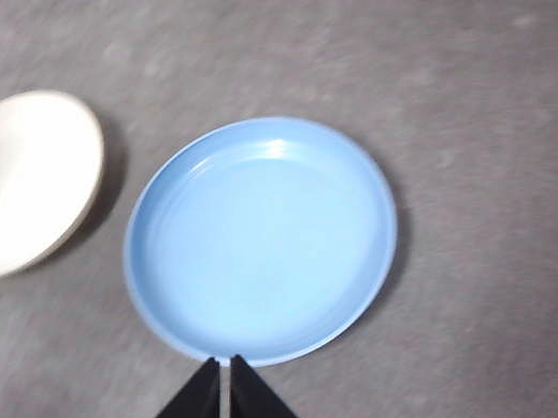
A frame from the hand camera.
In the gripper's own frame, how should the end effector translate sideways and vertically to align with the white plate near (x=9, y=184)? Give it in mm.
Move the gripper 209 mm to the left and 35 mm down.
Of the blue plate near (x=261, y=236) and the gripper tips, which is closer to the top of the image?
The blue plate near (x=261, y=236) is nearer the top of the image than the gripper tips.
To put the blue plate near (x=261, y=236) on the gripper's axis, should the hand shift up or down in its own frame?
In the tool frame, pointing straight at the blue plate near (x=261, y=236) requires the gripper to move down.
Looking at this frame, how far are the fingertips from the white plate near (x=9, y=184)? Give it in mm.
Something like 424 mm.
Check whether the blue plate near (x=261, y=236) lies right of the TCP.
yes
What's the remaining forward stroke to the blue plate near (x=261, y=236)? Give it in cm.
Approximately 24.8 cm.
